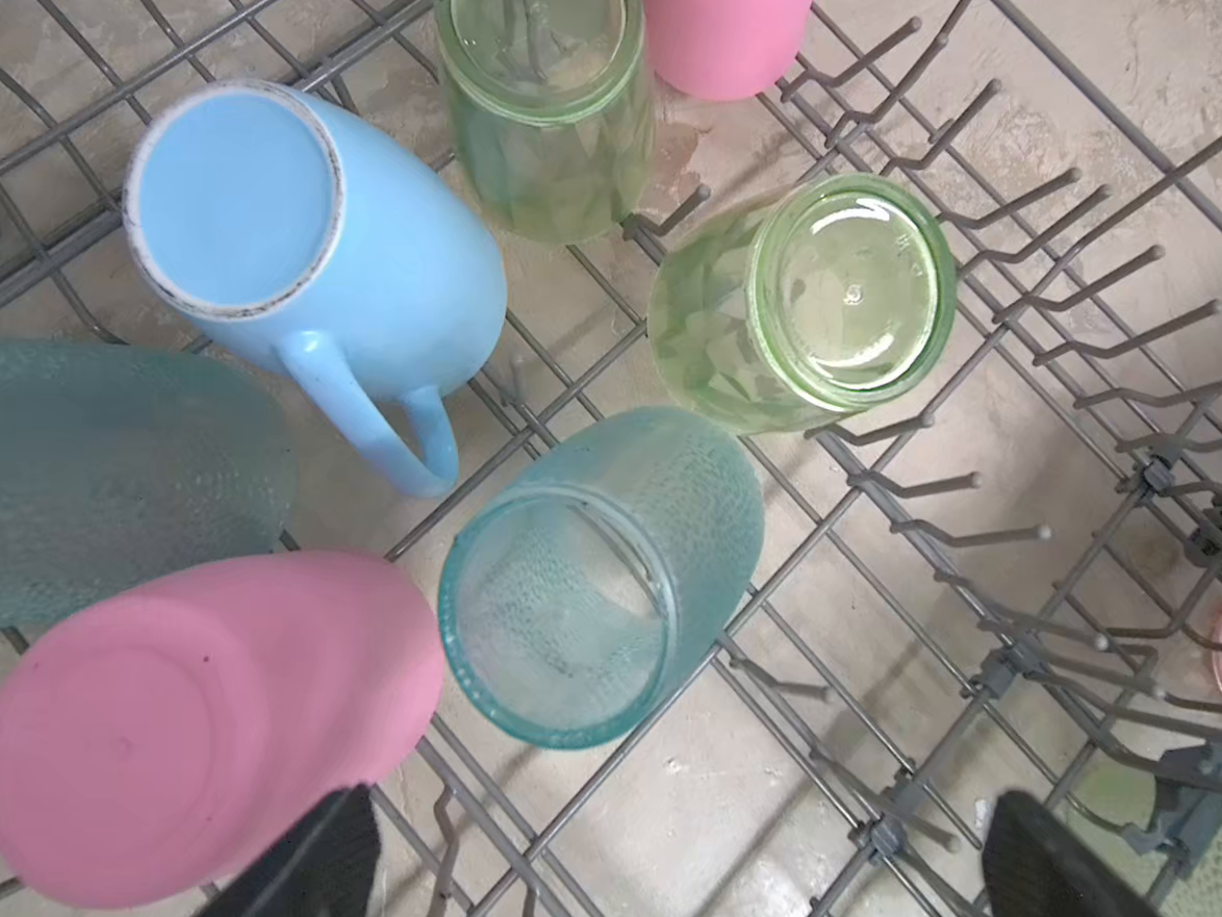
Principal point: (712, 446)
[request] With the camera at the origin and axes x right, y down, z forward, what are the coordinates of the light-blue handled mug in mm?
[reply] (-94, -46, 176)
